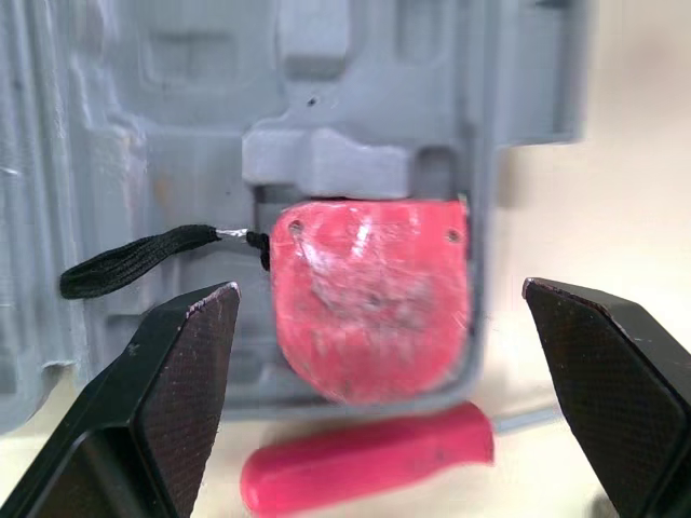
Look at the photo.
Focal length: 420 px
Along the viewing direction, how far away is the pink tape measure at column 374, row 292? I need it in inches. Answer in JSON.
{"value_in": 4.3}
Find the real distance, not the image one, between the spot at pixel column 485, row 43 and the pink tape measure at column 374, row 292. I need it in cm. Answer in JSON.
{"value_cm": 7.7}
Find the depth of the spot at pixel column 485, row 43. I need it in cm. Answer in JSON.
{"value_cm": 11.8}
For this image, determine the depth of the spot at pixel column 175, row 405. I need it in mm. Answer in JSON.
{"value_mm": 66}
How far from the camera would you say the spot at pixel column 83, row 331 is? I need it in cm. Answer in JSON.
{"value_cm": 11.9}
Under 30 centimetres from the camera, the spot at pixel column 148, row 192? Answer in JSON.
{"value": true}
